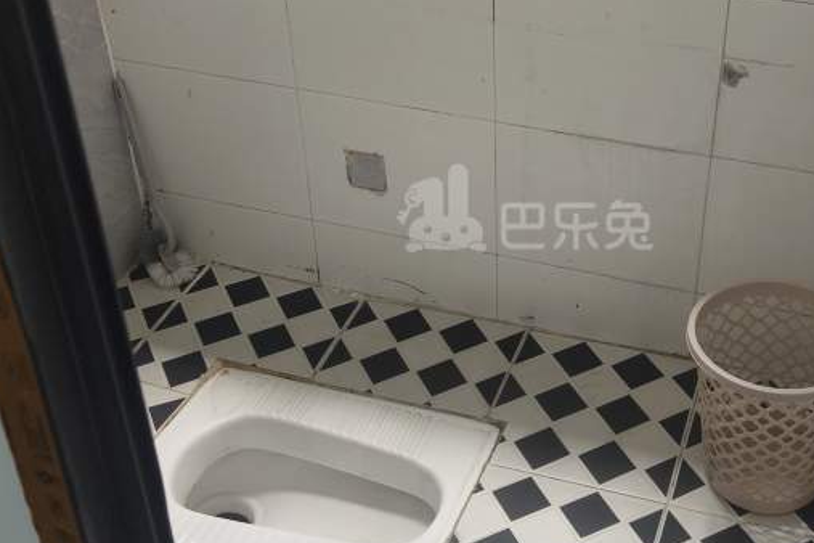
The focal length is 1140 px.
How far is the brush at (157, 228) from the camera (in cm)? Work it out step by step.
Opposite edges: (111, 79), (192, 280)
Actual size parallel to the image plane ≈ 37.4 cm
Size in the image = √((192 − 111)² + (280 − 79)²) = 217 px
Depth = focal length × actual size ÷ size in the image = 1140 × 37.4 ÷ 217 = 196.5 cm
